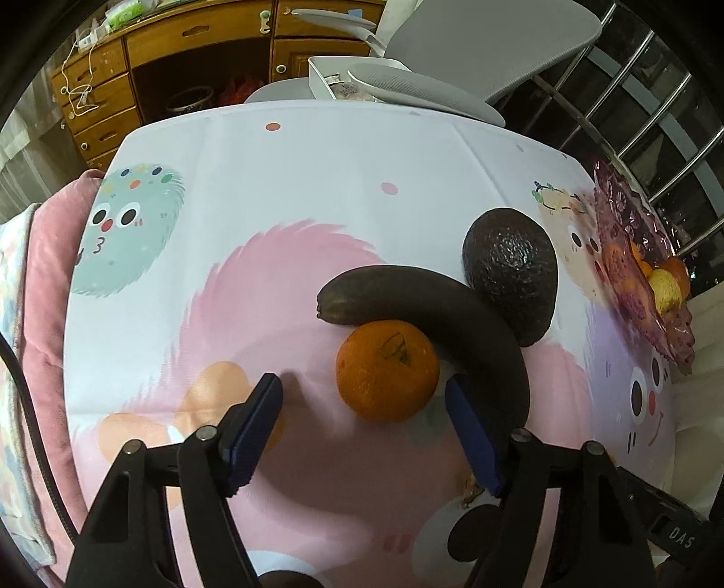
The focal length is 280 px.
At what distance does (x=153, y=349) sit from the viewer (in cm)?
11.5

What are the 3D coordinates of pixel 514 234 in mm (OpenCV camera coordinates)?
(79, -37, 124)

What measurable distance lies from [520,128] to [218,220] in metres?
0.78

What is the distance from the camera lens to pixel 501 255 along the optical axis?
0.12 meters

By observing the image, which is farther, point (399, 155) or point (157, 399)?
point (399, 155)

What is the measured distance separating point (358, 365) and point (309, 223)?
3.77 inches

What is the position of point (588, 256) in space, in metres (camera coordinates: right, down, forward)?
(0.249, -0.055, 0.224)

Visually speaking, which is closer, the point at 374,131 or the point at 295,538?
the point at 295,538

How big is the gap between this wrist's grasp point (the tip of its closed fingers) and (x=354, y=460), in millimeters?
40

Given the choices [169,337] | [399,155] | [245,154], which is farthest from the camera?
[399,155]

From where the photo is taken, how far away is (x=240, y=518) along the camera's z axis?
0.10 metres

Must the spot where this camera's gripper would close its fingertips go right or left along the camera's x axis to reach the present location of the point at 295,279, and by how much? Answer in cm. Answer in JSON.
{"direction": "left", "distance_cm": 3.4}

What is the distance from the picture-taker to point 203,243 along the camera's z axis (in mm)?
141

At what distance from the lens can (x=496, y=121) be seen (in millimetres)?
282

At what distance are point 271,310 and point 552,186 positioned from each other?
13.36 inches

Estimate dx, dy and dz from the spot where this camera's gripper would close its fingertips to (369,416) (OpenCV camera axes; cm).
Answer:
(0.4, 1.0, -2.3)

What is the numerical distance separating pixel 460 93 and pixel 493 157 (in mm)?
110

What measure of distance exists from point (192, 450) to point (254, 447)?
24 mm

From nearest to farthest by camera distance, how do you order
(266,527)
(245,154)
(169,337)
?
(266,527)
(169,337)
(245,154)

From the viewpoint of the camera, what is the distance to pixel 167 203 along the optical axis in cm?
14.5

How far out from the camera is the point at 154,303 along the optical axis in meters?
0.12

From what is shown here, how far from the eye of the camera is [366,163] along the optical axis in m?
0.19

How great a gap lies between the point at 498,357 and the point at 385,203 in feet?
0.39

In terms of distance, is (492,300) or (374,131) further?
(374,131)

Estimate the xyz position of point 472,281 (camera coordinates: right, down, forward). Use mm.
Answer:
(62, -15, 147)

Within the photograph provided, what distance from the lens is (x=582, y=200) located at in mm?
274

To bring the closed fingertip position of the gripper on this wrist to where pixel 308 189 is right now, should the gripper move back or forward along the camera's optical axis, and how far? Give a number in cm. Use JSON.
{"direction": "forward", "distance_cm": 3.9}
